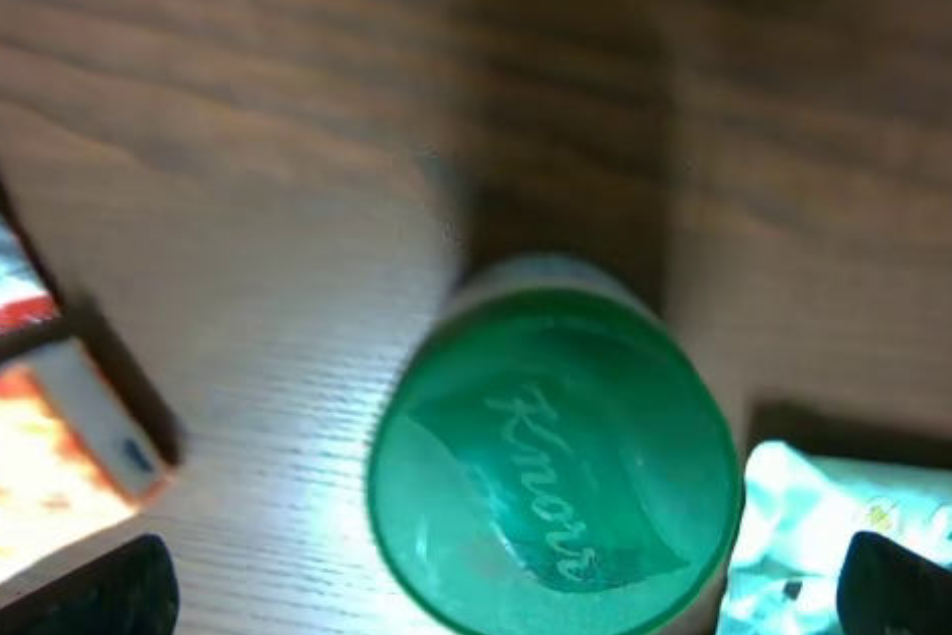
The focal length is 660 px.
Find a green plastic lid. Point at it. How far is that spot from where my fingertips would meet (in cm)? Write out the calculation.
Where the fingertips would meet: at (497, 598), depth ≈ 9.5 cm
Green plastic lid: at (552, 478), depth ≈ 11.3 cm
Ahead = object depth − fingertip depth = 11.3 − 9.5 = 1.8 cm
Right of the fingertips ≈ 0.9 cm
Down from the fingertips ≈ -1.4 cm
Straight-line distance = √(ahead² + right² + down²) = √(1.8² + 0.9² + (-1.4)²) = 2.5 cm
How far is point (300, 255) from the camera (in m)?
0.19
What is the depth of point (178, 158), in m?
0.18
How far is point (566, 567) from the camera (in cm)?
11.6
